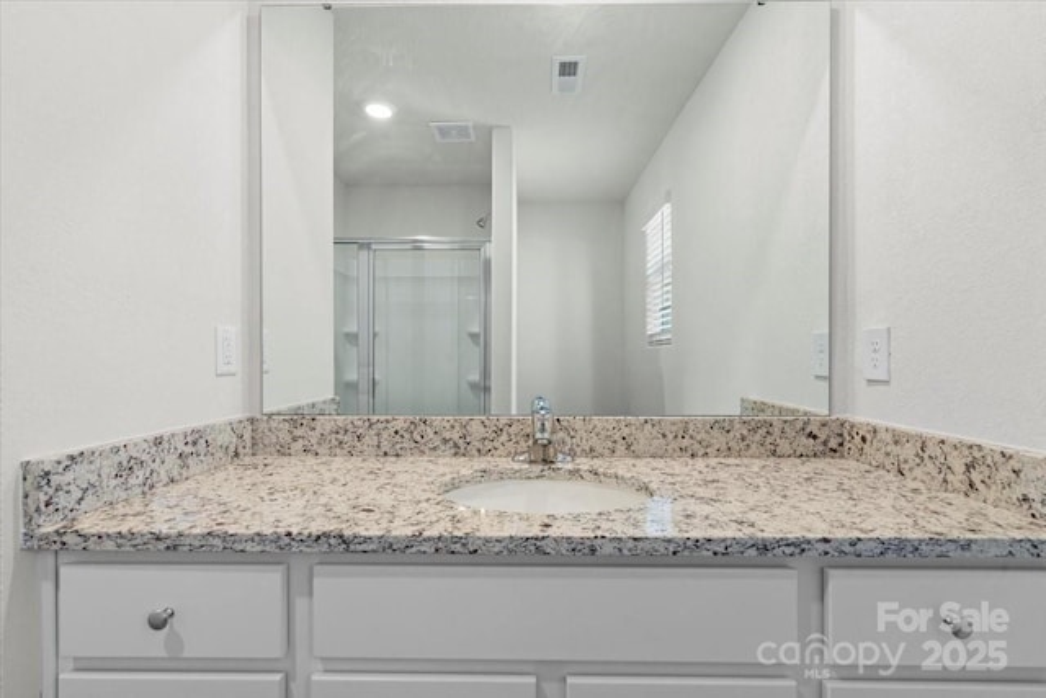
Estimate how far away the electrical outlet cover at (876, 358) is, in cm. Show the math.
Opposite edges: (876, 327), (876, 383)
Actual size ~ 12.2 cm
Apparent size = 383 - 327 = 56 px
Focal length ~ 550 px
Distance from the camera = focal length * actual size / apparent size = 550 * 12.2 / 56 = 119.8 cm
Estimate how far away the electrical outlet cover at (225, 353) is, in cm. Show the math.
Opposite edges: (226, 325), (227, 376)
Actual size ~ 11.8 cm
Apparent size = sqrt((227 - 226)**2 + (376 - 325)**2) = 51 px
Distance from the camera = focal length * actual size / apparent size = 550 * 11.8 / 51 = 127.3 cm
